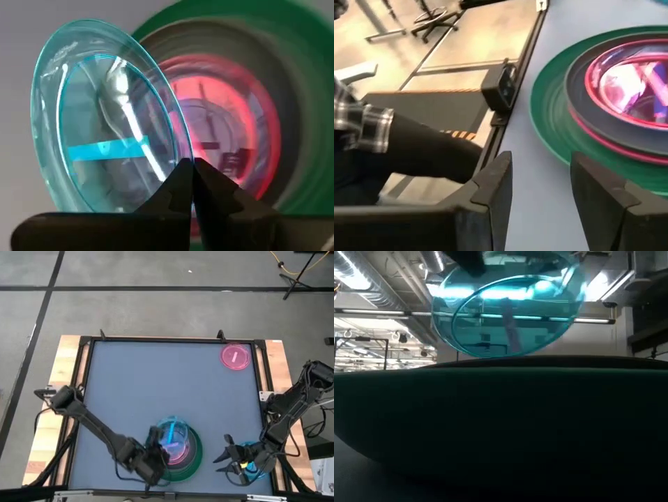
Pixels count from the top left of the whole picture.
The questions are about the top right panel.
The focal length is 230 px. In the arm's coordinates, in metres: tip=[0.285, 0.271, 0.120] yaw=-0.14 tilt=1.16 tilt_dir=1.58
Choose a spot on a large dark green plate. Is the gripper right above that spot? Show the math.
Large dark green plate: pixel (550, 119)
Where the gripper would land: (577, 243)
Offset right in the picture ≈ -0.007 m
Offset up in the picture ≈ 0.127 m
Picture right, in the arm's axes = (cos(yaw), sin(yaw)) = (cos(-0.14), sin(-0.14)) = (0.990, -0.140)
Picture up, in the arm's axes = (-sin(yaw), cos(yaw)) = (0.140, 0.990)
Move = offset right · picture right + offset up · picture up = -0.007 · (0.990, -0.140) + 0.127 · (0.140, 0.990) = (0.011, 0.127) m
Target = tip + move = (0.285, 0.271) + (0.011, 0.127) = (0.296, 0.398) m
Distance to move = √(0.011² + 0.127²) = 0.127 m
Lined up (within 0.02 m)? 0.127 ≥ 0.02, so no
